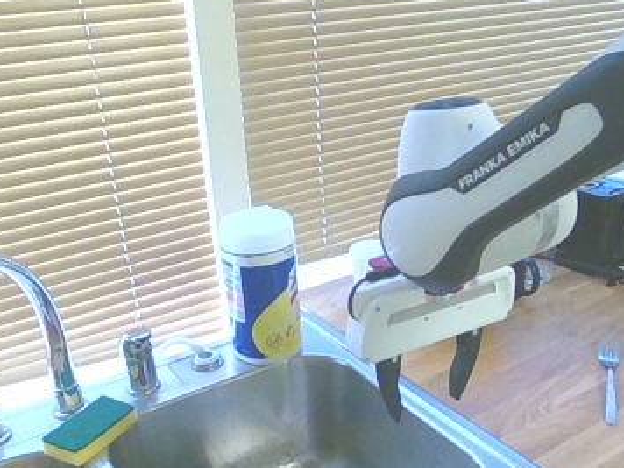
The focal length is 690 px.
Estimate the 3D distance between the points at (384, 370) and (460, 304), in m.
0.11
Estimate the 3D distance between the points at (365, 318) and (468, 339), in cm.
15.5
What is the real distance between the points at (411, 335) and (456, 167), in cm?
25.7
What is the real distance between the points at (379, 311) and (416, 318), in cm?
5.0
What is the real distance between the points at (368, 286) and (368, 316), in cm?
3.0
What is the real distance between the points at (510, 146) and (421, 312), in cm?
28.2
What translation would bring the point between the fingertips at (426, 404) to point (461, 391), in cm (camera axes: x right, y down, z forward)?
4.1, -1.4, 0.3
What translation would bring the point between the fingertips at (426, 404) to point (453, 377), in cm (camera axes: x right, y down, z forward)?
3.3, -2.9, 1.0
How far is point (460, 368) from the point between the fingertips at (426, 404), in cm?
5.6
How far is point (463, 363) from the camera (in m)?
0.79
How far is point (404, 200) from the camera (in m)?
0.55
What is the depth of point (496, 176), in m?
0.48
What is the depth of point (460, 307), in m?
0.74
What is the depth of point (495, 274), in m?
0.73
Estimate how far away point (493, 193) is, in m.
0.49
